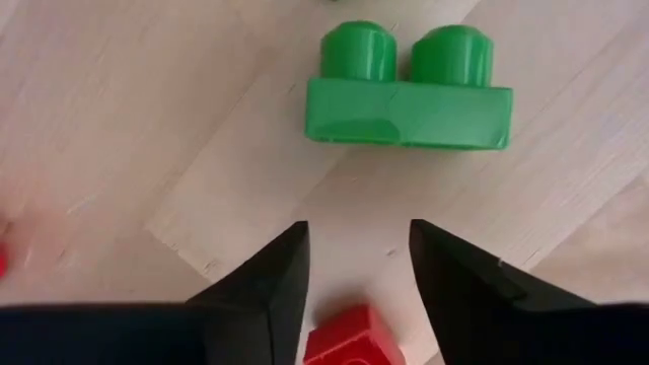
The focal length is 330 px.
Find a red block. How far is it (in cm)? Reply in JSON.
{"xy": [352, 341], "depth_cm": 13.1}
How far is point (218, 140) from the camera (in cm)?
13.9
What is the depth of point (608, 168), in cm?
13.3
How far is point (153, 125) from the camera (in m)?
0.140
